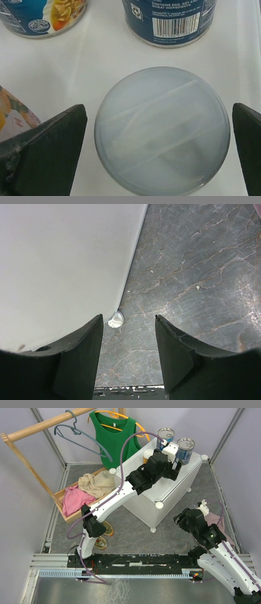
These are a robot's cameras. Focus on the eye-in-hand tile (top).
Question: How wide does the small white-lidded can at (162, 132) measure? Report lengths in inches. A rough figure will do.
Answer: about 3 inches

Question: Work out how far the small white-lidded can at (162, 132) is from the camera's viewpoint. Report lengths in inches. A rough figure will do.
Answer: about 5 inches

